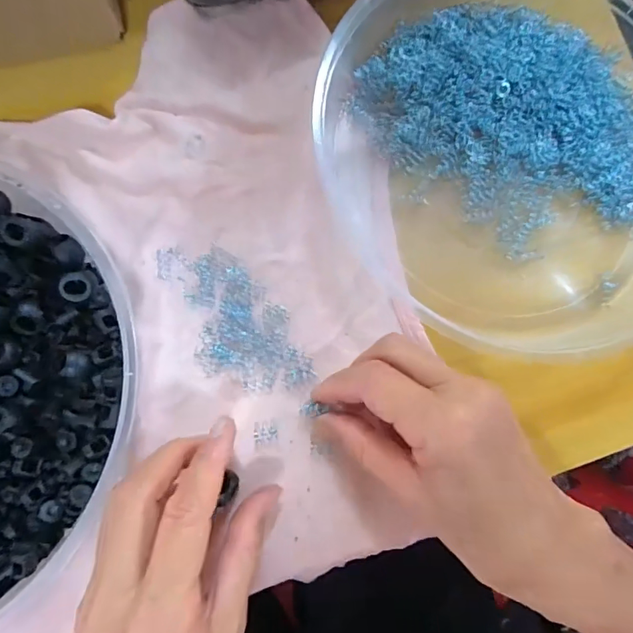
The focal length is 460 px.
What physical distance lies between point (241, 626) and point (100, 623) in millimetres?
60

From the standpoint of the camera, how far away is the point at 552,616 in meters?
0.18

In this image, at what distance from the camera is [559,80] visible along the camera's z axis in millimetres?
259

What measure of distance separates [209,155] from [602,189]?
23.6 cm

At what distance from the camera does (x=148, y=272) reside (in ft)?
0.83

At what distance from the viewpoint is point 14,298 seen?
229 mm

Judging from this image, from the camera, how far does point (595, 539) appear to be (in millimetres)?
195

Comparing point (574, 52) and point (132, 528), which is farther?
point (574, 52)

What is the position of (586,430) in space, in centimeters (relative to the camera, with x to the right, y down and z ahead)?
(15.8, 6.7, 25.6)

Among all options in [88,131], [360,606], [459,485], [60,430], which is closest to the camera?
[459,485]

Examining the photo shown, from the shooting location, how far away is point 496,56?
26.4cm

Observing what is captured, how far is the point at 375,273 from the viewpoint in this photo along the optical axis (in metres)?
0.26

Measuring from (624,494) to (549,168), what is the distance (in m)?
0.74

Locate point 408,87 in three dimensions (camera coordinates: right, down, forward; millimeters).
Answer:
(54, -134, 263)

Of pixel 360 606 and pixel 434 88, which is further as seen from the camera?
pixel 360 606

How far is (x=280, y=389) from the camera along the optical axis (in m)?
0.25

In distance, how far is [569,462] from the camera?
247 mm

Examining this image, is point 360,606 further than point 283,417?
Yes

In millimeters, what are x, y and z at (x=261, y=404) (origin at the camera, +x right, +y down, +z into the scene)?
(-29, 47, 249)

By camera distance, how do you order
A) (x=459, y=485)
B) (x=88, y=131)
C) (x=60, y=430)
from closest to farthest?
(x=459, y=485)
(x=60, y=430)
(x=88, y=131)

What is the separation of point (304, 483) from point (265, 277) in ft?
0.37

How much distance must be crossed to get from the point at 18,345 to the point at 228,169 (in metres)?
0.14

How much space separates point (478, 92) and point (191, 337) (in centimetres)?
21.8
